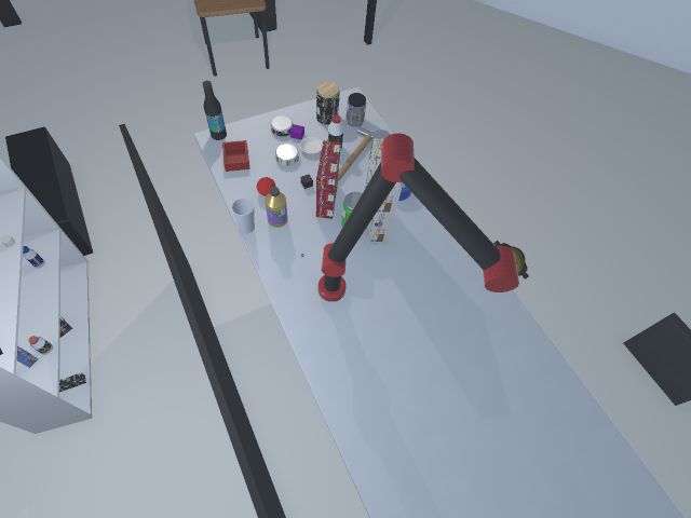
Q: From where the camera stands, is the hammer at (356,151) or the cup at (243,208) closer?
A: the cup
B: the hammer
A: A
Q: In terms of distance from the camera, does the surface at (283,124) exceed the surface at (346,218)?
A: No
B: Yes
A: B
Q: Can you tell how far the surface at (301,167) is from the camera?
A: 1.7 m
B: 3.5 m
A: A
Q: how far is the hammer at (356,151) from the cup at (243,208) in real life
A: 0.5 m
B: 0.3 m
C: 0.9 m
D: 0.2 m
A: A
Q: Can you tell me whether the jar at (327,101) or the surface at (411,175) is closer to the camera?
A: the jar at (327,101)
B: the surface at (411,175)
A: B
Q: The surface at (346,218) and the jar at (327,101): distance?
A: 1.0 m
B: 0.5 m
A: B
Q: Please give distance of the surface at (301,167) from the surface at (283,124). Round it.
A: 0.2 m
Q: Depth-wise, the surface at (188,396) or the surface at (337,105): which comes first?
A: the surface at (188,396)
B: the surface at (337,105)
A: B
